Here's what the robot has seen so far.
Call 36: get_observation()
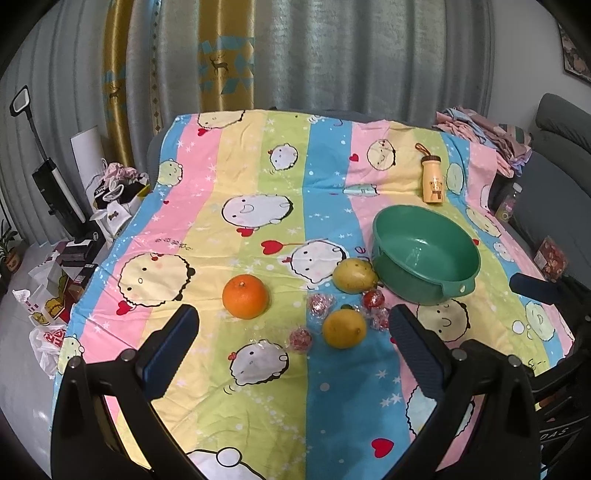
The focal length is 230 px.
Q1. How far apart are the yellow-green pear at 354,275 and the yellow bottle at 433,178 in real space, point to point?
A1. It comes to 44.7 centimetres.

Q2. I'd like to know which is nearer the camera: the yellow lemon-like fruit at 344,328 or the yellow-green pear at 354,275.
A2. The yellow lemon-like fruit is closest.

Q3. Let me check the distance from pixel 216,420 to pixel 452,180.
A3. Roughly 84.8 centimetres in a straight line.

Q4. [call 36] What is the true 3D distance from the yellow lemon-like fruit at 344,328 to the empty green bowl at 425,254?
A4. Looks like 26.7 centimetres.

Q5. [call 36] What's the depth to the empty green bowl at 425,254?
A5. It's 40.5 centimetres away.

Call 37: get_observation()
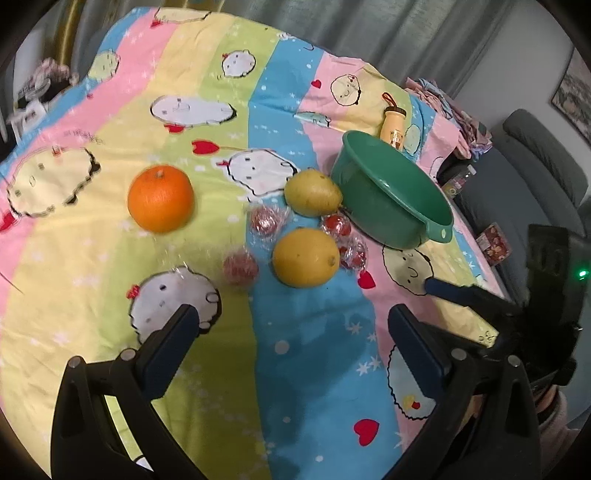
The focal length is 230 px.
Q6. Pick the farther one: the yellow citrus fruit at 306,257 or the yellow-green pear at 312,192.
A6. The more distant is the yellow-green pear.

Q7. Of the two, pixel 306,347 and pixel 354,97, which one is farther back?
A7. I'd go with pixel 354,97.

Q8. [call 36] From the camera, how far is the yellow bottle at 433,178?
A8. 54.4 centimetres from the camera.

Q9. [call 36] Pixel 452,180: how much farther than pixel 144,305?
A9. That's about 31.0 centimetres.

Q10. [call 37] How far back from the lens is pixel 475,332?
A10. Looks like 26.3 centimetres.

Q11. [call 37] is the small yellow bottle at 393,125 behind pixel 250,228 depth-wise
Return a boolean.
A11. true

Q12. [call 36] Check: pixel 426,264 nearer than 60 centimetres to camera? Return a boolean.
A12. true

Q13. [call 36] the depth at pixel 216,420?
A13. I'd estimate 18.5 centimetres.

